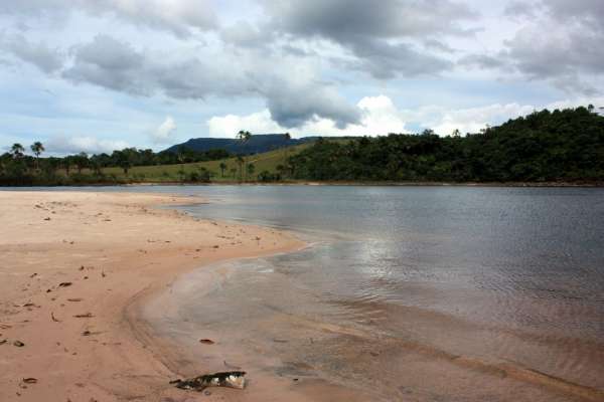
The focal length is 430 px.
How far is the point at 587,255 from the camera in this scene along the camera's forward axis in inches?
723

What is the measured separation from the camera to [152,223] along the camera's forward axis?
78.7 ft

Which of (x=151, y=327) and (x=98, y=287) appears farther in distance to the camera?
(x=98, y=287)

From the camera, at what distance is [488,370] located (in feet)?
21.0

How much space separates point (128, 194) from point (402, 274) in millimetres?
71120

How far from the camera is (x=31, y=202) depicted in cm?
3744

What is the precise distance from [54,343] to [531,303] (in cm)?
1022

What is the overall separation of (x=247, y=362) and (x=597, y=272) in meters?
13.7

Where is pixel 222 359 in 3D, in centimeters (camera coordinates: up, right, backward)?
(-236, -118, -648)

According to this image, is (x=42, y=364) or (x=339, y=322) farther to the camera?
(x=339, y=322)

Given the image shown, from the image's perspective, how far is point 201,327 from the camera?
806 cm

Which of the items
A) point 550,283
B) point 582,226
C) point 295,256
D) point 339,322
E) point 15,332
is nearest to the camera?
point 15,332

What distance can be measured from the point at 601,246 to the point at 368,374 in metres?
20.0

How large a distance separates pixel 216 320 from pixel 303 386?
131 inches

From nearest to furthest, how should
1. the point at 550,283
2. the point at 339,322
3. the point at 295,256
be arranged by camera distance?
the point at 339,322 < the point at 550,283 < the point at 295,256

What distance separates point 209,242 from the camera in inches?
730

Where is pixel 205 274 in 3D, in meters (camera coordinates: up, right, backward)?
(-2.15, -2.79, -12.64)

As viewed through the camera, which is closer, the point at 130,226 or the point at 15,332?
the point at 15,332

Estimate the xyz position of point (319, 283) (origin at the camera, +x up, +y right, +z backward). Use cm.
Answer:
(-232, 49, -1214)

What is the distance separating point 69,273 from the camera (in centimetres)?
1109

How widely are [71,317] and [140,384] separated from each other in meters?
3.31

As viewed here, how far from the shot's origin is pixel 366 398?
541 cm

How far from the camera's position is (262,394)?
5.37m
